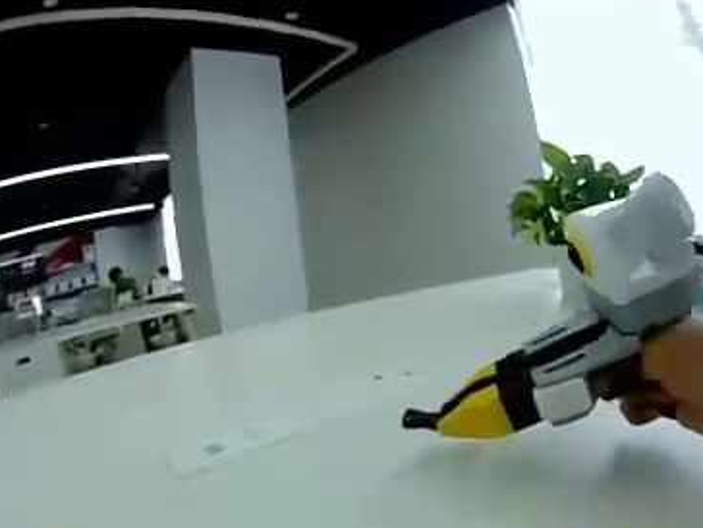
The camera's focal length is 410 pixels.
Prompt: Tell me how far into the scene the spot at (x=387, y=472) sits, measured from the camera. Tell me briefly.
Response: 23 cm, roughly.

Prompt: Tell me how far into the scene the spot at (x=476, y=89) sits, measured from the camera. Tell me briefly.
Response: 253 cm, roughly.

Prompt: Tell me how far into the scene the spot at (x=497, y=132) sits, measured from the camera. Tell me briefly.
Response: 245 cm, roughly.

